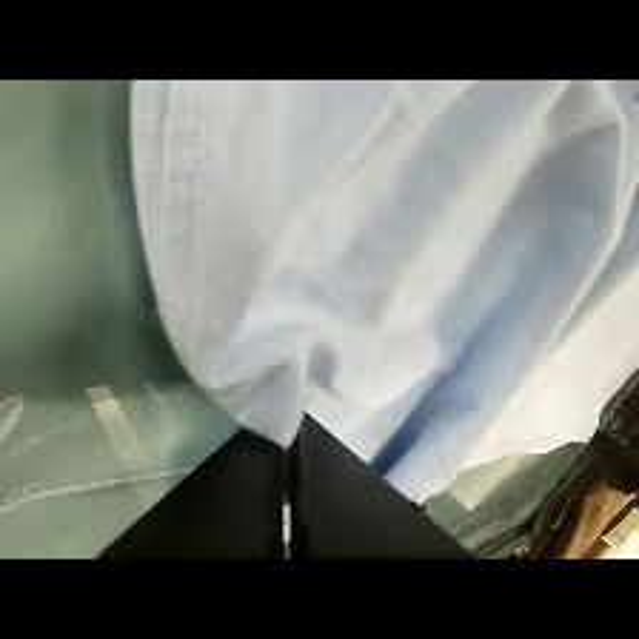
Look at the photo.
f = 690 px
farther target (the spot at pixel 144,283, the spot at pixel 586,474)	The spot at pixel 586,474.
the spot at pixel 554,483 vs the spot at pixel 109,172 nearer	The spot at pixel 109,172.
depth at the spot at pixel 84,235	4.7 inches.
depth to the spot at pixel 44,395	5.3 inches.
